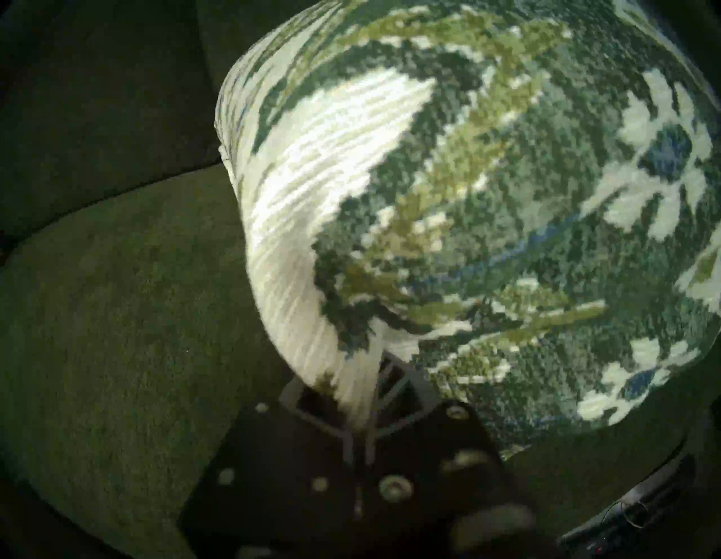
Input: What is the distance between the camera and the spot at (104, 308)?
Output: I'd estimate 23.3cm.
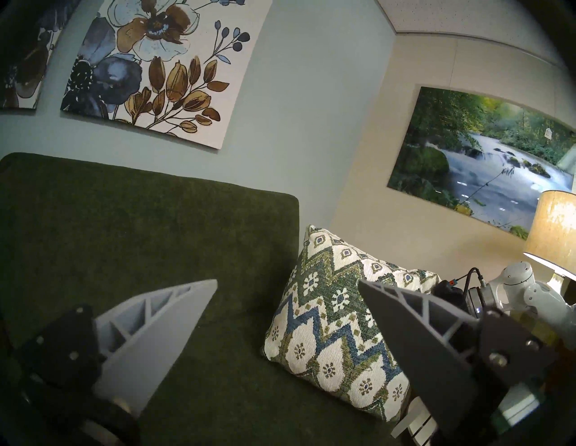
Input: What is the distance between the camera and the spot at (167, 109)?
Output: I'd estimate 73.2cm.
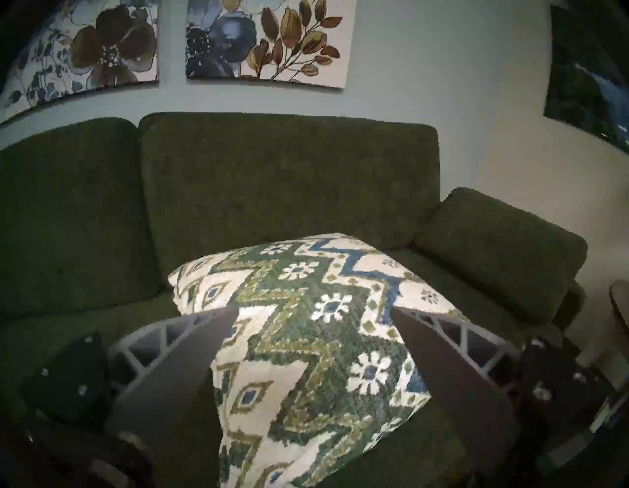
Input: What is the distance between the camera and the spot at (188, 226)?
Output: I'd estimate 56.7cm.
